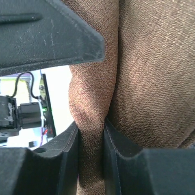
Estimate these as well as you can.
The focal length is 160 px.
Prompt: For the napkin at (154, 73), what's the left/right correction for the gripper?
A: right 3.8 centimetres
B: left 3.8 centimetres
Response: A

